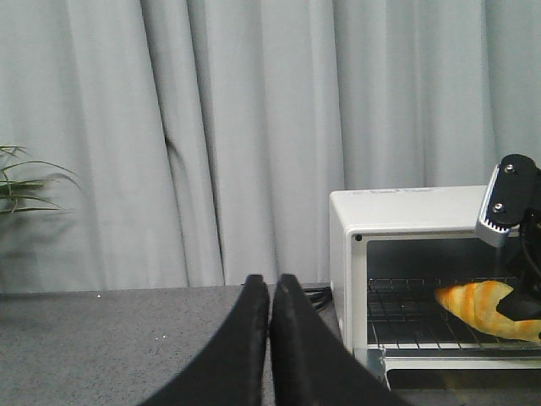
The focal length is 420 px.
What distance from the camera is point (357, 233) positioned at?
0.499 metres

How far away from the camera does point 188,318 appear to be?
0.712 m

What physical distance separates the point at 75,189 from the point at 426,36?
0.694m

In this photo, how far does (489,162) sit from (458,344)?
37.1cm

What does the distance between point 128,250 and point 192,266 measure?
12.6 cm

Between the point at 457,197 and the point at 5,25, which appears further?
the point at 5,25

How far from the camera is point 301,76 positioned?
2.424 feet

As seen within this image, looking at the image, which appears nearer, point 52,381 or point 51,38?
point 52,381

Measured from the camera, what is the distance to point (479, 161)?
75.6cm

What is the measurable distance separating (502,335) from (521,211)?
244 millimetres

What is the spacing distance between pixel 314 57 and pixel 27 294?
72.1 centimetres

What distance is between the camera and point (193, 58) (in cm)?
72.4

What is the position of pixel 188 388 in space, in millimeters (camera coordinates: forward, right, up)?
(63, -12, -30)

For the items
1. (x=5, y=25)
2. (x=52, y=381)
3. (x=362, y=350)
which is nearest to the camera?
(x=362, y=350)

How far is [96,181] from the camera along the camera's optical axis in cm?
78.2

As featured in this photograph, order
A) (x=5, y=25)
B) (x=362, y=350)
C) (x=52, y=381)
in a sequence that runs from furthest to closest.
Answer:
(x=5, y=25)
(x=52, y=381)
(x=362, y=350)

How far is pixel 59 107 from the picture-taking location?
29.18 inches

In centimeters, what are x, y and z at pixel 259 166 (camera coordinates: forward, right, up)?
(76.8, -2.1, 3.7)

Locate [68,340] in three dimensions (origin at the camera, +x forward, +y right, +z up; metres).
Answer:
(0.667, -0.322, -0.245)

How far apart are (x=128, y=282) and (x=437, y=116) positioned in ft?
2.207

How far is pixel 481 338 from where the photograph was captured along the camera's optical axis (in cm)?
53.9

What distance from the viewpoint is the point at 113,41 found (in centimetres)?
70.7

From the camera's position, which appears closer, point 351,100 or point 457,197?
point 457,197
